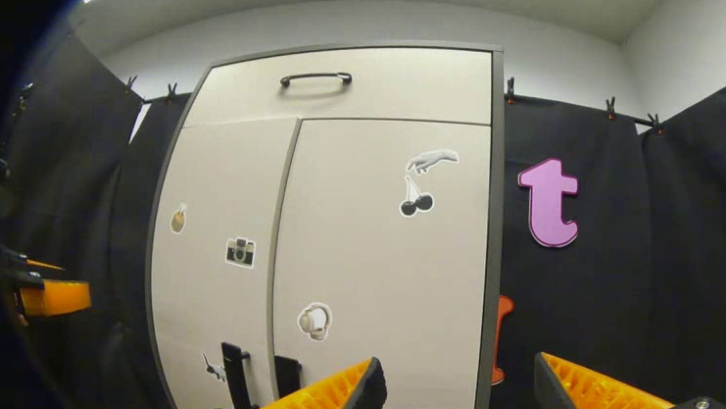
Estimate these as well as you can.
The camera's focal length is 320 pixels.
Camera distance of the point at <216, 168>? Report lengths in centimetres. Round it. Digits only.
Answer: 38
What's the as-the-crow-flies distance from the point at <641, 38> to the point at <216, 168>? Report lengths in centimetres. Round it. Digits only.
Answer: 166
How far is the point at <446, 355> from where the picture was taken? Report lengths in centimetres. Round it. Digits only.
Answer: 28
At what distance from the camera does the point at <349, 122> appear? Report lengths in centimetres. Round it. Digits only.
Answer: 36
